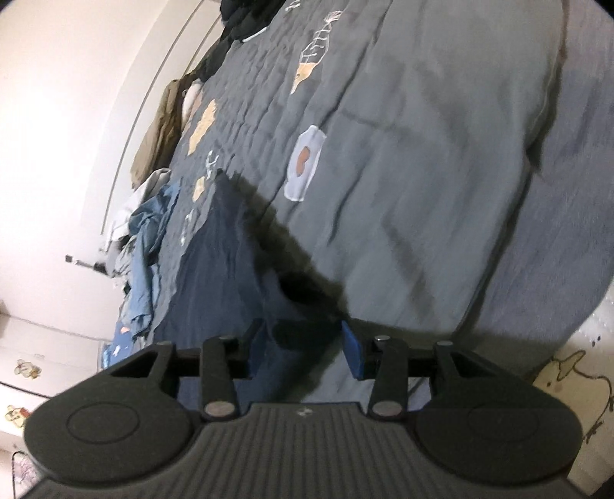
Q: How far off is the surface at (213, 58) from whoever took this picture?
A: 102.7 cm
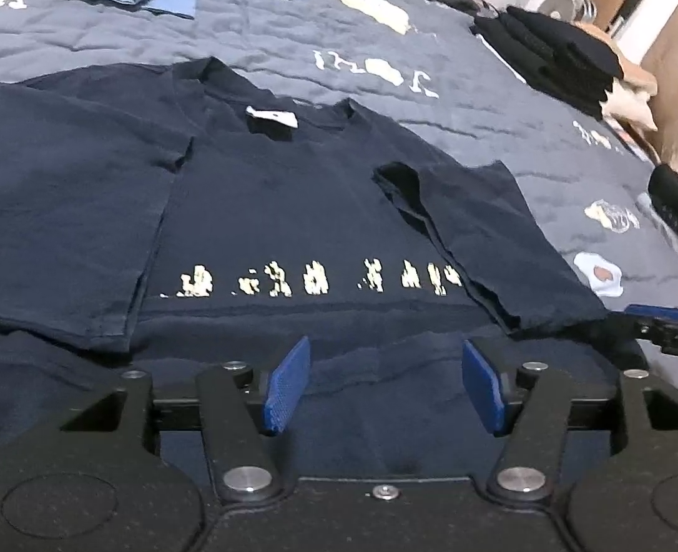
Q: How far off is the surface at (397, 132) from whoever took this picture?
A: 43.8 cm
